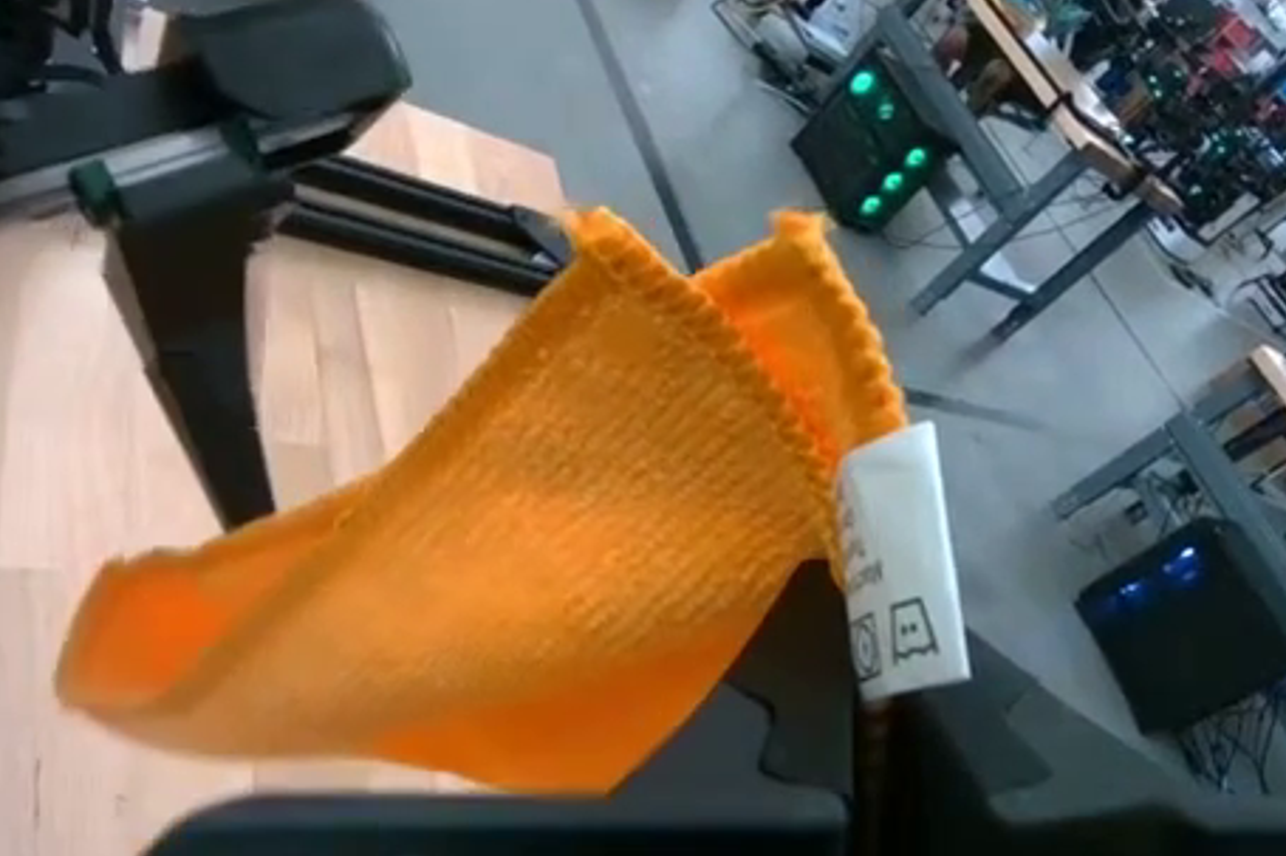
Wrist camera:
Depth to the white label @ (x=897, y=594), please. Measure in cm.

~8.1 centimetres

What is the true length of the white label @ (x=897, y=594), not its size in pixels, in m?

~0.022 metres

